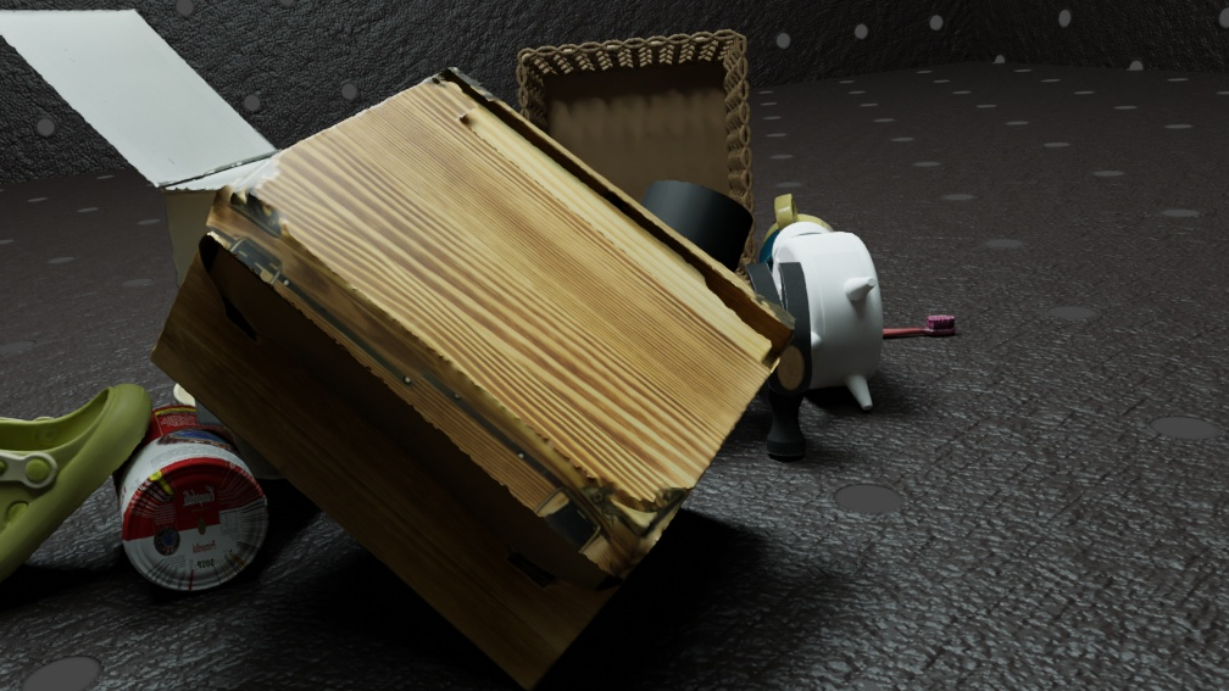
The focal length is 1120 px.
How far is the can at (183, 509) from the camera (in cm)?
73.1
